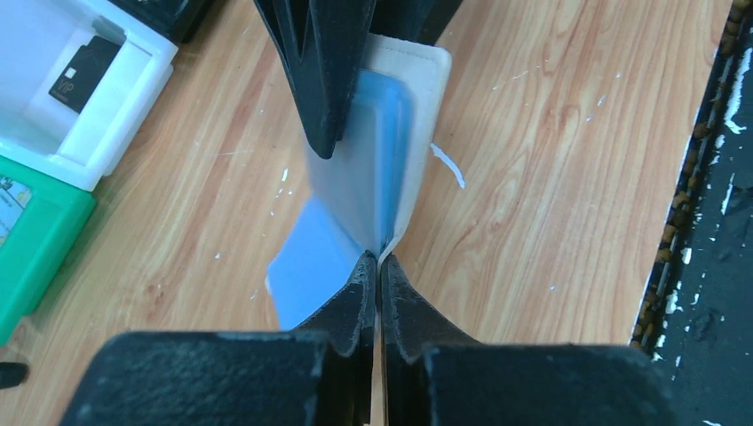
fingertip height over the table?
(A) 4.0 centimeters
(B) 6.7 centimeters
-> B
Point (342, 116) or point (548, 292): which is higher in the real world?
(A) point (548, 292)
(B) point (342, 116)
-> B
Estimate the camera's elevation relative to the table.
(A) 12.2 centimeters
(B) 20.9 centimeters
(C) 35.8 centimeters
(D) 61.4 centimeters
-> B
